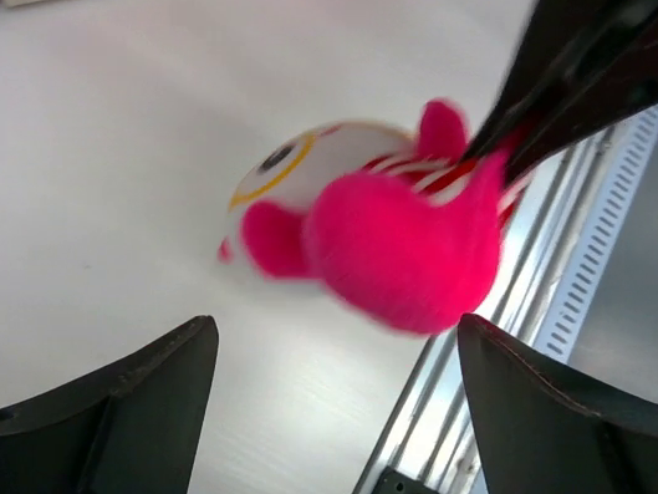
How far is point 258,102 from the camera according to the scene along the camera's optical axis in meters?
0.422

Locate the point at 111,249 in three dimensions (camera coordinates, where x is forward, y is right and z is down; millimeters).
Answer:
(375, -168, 2)

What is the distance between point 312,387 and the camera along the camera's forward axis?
0.394m

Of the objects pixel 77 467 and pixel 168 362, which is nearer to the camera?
pixel 77 467

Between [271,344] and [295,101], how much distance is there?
210 millimetres

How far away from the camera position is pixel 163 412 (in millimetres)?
105

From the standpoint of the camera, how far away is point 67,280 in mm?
364

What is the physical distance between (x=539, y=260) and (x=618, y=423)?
42.8cm

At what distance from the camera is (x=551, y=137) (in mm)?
144

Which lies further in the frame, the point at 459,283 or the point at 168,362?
the point at 459,283

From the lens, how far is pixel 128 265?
37.6 cm

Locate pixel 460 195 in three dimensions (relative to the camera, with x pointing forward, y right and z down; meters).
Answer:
(0.153, 0.042, -0.016)

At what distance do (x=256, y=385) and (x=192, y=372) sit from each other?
27.1 centimetres

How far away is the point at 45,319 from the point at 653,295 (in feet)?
1.829

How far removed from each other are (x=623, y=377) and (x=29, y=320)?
526 millimetres

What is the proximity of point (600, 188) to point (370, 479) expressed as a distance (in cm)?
36.3

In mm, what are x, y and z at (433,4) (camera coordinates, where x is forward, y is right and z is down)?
(480, 102, -237)

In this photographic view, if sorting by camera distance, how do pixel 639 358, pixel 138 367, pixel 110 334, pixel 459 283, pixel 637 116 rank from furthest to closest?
pixel 637 116 → pixel 639 358 → pixel 110 334 → pixel 459 283 → pixel 138 367

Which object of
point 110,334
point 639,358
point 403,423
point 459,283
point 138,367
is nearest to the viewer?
point 138,367

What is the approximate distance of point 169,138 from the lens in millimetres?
399

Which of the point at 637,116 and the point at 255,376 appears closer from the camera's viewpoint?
the point at 255,376

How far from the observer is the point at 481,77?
48.1cm

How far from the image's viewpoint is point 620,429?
0.063 metres
